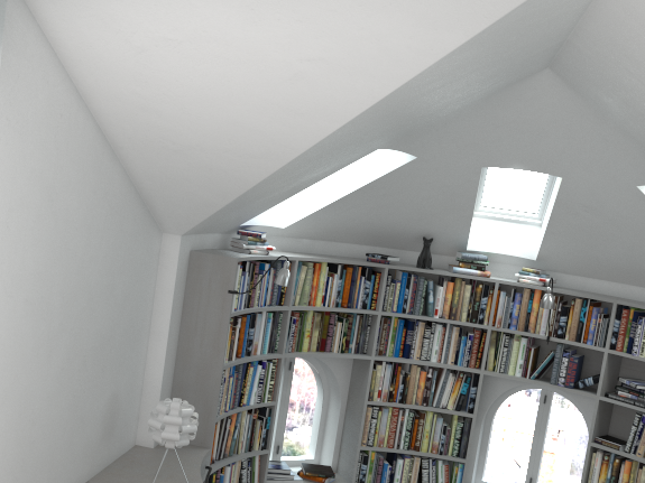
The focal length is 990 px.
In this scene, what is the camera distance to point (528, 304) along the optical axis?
27.3 feet

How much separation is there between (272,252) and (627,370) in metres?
3.04

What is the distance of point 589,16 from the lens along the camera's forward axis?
4.59 m

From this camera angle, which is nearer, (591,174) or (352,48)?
(352,48)

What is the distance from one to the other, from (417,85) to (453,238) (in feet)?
13.3

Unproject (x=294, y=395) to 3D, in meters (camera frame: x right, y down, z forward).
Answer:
(-0.81, 4.43, 28.57)

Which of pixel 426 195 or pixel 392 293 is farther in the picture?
pixel 392 293

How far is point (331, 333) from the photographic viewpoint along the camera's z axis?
8.14 meters

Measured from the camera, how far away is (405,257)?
8.63m

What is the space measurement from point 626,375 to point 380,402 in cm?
198

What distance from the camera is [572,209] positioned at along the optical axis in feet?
25.2

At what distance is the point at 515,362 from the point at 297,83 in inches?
184

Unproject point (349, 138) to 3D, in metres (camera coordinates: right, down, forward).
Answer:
(0.14, -0.55, 5.34)

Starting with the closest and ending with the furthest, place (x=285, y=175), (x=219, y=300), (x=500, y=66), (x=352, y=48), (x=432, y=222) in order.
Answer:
(x=352, y=48)
(x=500, y=66)
(x=285, y=175)
(x=219, y=300)
(x=432, y=222)

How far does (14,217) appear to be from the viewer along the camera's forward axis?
170 inches

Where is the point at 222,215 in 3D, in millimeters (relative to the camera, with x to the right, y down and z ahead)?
(-655, -169, 6500)

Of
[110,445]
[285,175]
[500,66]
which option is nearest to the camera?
[500,66]

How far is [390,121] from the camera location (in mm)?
5450

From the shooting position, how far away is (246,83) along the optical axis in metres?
4.46

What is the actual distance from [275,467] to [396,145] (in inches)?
116

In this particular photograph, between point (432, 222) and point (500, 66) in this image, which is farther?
point (432, 222)

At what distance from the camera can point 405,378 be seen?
8401 mm

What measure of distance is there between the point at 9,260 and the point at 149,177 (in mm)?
1526
